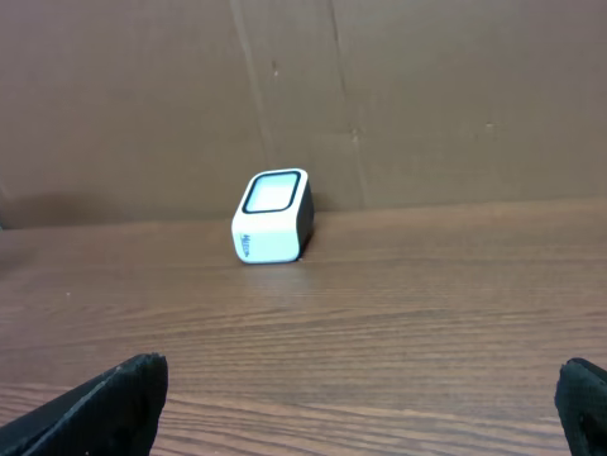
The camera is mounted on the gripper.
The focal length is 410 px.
1. Is the gap between the fingertips and the white barcode scanner at [272, 222] smaller than 200 mm?
no
